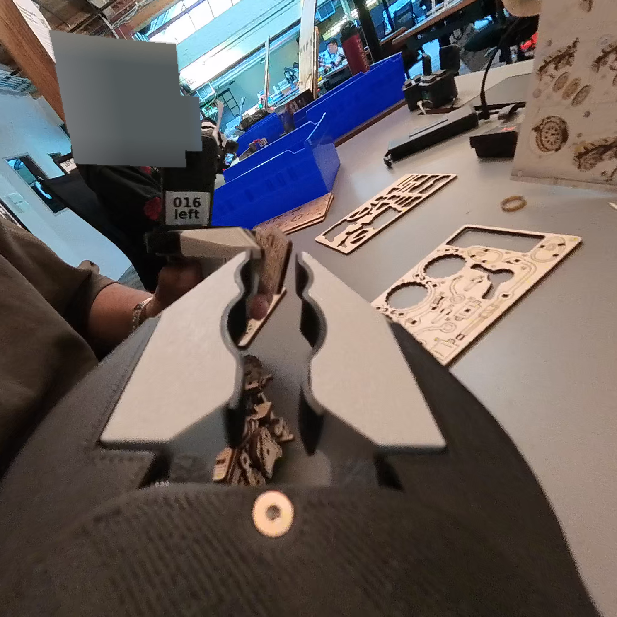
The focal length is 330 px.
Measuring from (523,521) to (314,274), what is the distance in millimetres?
79

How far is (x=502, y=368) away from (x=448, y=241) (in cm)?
14.5

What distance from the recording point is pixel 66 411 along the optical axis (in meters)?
0.066

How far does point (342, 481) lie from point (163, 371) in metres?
0.045

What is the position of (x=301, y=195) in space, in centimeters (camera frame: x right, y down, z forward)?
(-1.6, -20.5, 57.7)

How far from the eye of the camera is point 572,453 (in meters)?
0.160

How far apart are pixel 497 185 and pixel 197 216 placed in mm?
299

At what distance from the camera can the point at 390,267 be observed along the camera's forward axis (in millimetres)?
328

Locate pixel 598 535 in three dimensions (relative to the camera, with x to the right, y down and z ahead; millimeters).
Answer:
(102, 80, 139)

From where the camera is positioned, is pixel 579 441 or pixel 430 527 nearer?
pixel 430 527

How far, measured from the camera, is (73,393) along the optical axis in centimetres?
6.9

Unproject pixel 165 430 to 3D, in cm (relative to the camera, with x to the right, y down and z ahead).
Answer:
(-2.9, 2.3, 6.5)

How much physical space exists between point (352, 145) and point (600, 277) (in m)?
0.663

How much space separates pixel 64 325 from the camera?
0.983ft

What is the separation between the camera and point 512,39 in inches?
79.78

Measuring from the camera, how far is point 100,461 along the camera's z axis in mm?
59

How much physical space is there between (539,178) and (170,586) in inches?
14.36

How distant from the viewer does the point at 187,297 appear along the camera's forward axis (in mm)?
99

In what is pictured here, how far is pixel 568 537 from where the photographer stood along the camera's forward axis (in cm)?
14.2

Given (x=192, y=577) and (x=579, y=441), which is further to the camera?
(x=579, y=441)
